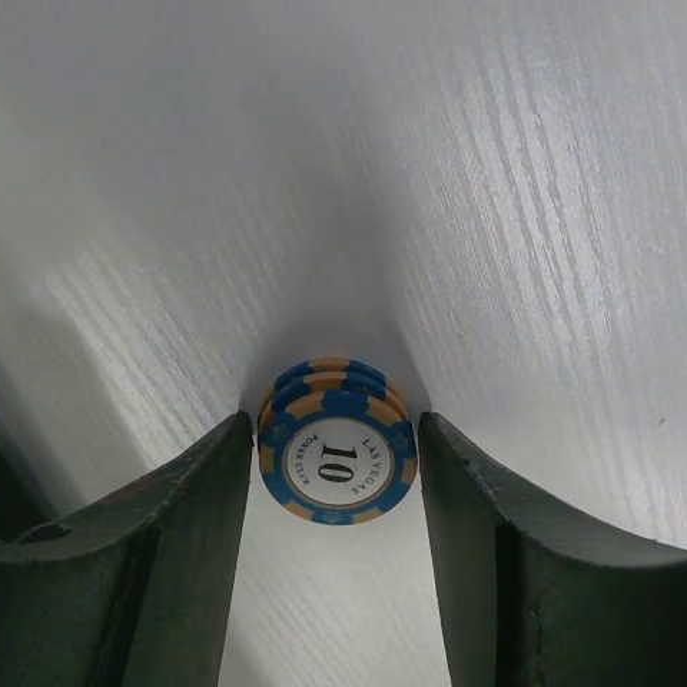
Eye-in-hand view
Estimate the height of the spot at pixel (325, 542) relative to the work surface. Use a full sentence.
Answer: Relative to the work surface, the height of the spot at pixel (325, 542) is 0.0 centimeters.
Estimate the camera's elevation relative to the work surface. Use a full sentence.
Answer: The camera is 12.6 centimeters above the work surface.
